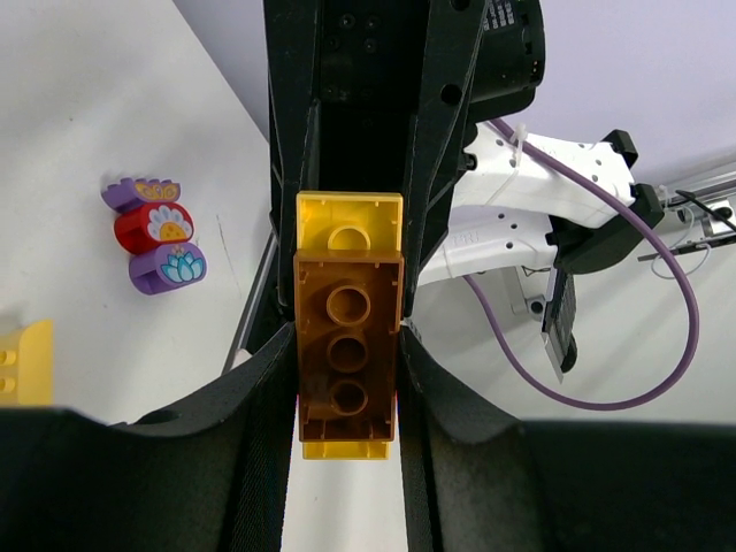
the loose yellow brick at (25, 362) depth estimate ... 0.263 m
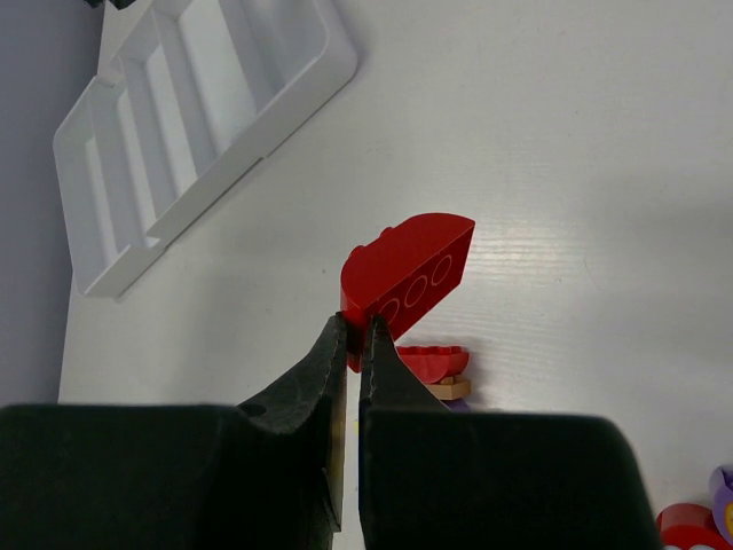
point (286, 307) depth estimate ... 0.411 m
